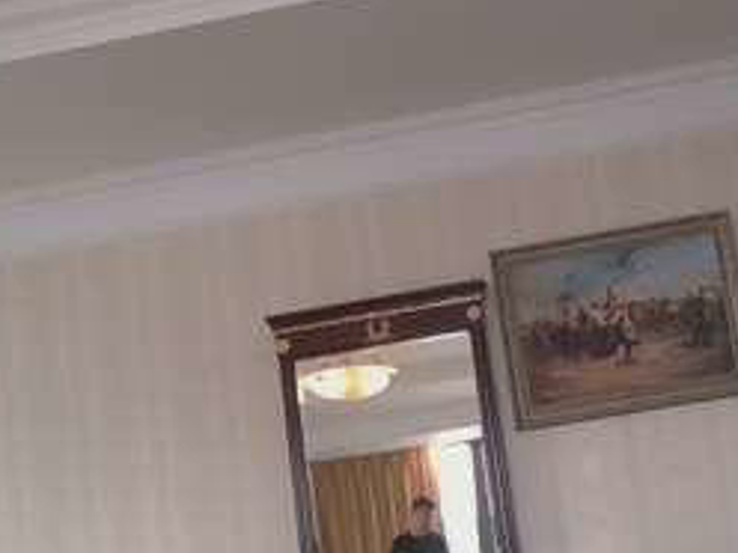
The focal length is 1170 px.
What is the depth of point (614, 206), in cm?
380.0
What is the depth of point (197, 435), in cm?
385.2
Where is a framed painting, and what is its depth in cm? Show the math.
Pixel: (626, 322)
Endpoints: (610, 233), (640, 409)
Size in pixels = sqrt((640 - 610)^2 + (409 - 233)^2) = 179 px
Real size: about 57.9 cm
Distance from the camera = focal length * real size / size in pixels = 1170 * 57.9 / 179 = 378.5 cm
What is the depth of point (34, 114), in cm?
340.7
